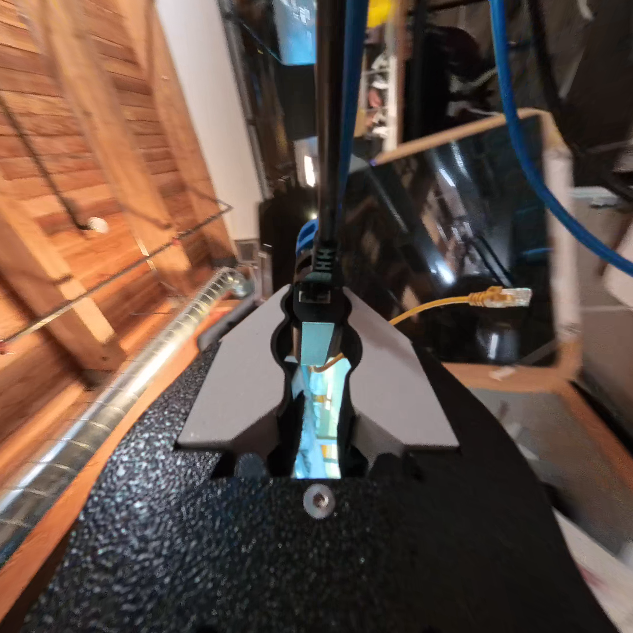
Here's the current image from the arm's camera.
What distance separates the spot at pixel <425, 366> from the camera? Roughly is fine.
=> 8 cm.
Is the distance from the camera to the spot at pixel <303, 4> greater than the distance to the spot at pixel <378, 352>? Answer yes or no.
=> Yes.
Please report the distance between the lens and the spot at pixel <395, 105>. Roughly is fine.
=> 129 cm.
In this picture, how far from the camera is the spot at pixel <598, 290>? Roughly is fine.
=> 44 cm.
